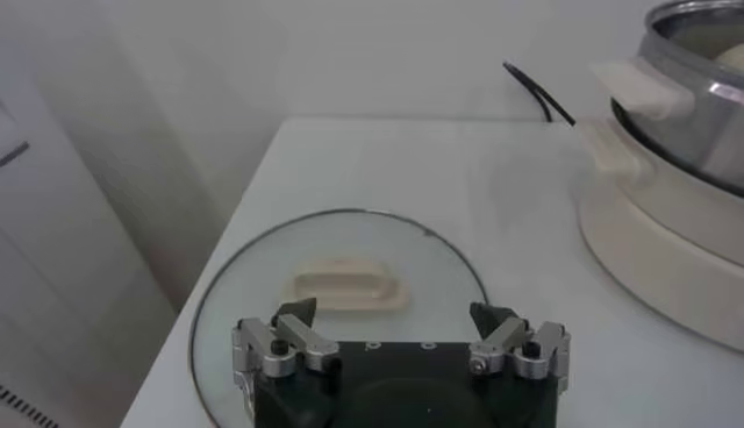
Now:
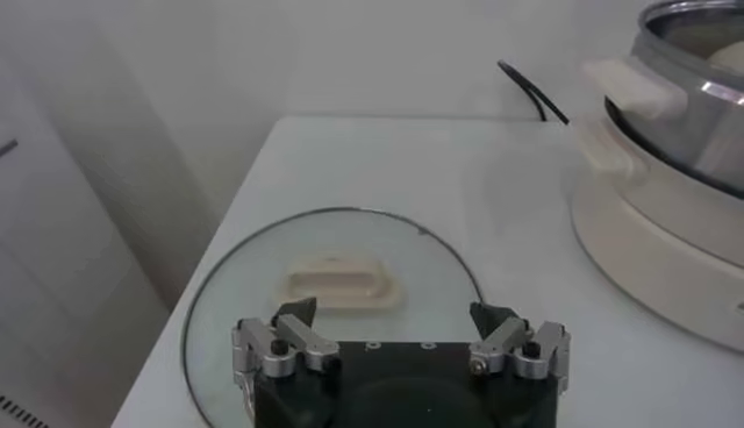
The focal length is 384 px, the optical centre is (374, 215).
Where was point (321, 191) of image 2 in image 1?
[327, 193]
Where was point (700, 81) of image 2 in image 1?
[708, 83]
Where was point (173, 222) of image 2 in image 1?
[180, 224]
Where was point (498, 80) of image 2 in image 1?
[503, 82]
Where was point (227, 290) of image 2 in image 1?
[234, 291]
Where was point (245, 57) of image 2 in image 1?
[252, 60]
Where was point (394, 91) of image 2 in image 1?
[400, 93]
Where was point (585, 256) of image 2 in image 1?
[591, 258]
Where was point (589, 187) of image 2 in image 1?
[596, 189]
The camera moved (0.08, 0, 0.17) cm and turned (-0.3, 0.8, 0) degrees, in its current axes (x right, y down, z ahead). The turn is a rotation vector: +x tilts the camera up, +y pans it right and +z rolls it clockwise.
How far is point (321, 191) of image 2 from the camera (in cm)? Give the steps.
Match in image 1: (327, 193)
Lens distortion: small
Without the rotation = (327, 193) rotated by (0.3, -0.8, 0) degrees = (322, 191)
Parallax in x = 322 - 321 = 1 px, too small to triangulate
Depth by eye: about 50.4 cm
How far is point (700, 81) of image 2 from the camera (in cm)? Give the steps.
Match in image 1: (708, 83)
Lens distortion: small
Without the rotation = (708, 83) rotated by (0.3, -0.8, 0) degrees = (699, 82)
Parallax in x = 699 - 700 = -1 px, too small to triangulate
Depth by eye: about 26.9 cm
